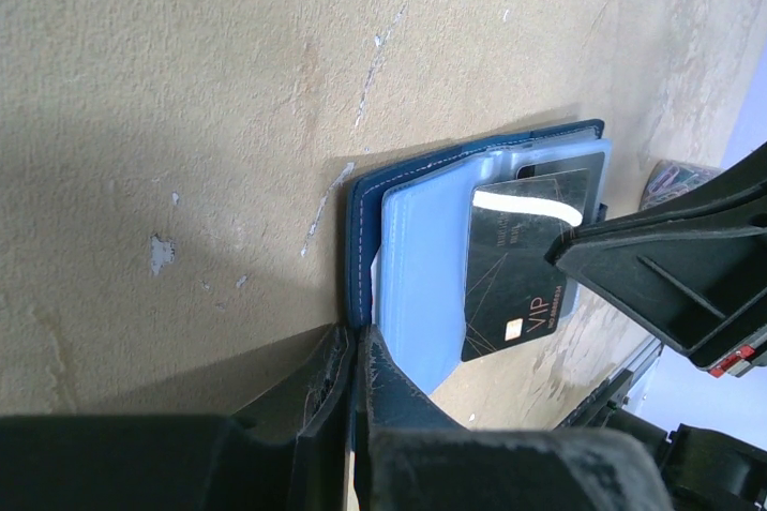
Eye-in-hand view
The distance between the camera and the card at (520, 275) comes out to 201 mm.
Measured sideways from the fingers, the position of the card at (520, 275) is 69 mm to the right.
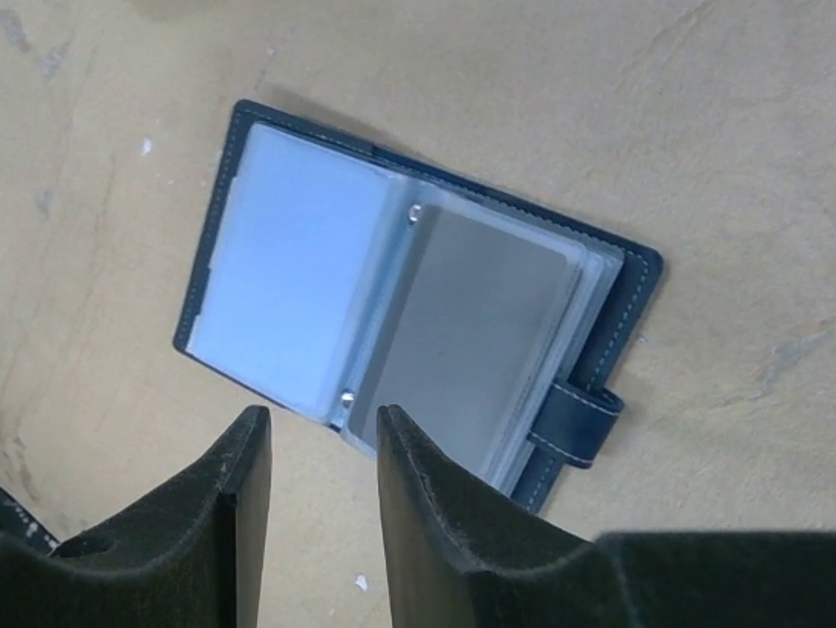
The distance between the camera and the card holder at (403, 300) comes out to 221 mm.
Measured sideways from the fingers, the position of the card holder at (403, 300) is 26 mm to the right.
